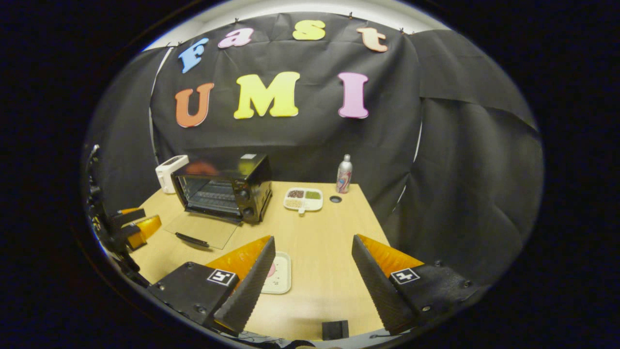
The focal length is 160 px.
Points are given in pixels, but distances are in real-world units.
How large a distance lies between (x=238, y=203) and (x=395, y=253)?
18.09 inches

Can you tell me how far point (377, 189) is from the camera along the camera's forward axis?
91.8cm

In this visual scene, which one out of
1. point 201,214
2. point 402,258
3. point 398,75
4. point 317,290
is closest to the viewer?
point 402,258

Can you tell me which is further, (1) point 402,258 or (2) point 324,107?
(2) point 324,107

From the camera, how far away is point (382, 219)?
1029mm

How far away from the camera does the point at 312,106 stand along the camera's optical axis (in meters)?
0.718

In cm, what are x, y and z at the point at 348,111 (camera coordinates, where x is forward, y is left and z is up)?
(72.1, -19.2, 39.0)

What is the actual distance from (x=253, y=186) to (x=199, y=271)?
1.335ft

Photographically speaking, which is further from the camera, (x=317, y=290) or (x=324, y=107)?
(x=324, y=107)

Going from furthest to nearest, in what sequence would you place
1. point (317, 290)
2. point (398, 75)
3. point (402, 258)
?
point (398, 75)
point (317, 290)
point (402, 258)

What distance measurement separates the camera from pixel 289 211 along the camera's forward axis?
1.899 ft

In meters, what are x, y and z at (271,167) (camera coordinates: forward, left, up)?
(0.861, 0.221, 0.069)

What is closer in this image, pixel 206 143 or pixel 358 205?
pixel 358 205

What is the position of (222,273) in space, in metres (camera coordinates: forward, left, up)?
(0.065, 0.053, -0.065)

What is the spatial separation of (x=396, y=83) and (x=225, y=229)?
1154mm

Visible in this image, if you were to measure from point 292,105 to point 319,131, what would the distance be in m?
0.214

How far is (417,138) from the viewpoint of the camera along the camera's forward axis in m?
0.758

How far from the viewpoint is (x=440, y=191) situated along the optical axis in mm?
584

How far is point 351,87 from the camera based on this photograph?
65.9 centimetres

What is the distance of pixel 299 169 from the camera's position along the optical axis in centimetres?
86.5

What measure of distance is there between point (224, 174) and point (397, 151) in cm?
88.3

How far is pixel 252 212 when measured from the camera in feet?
1.530

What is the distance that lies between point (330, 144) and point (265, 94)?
0.465 meters
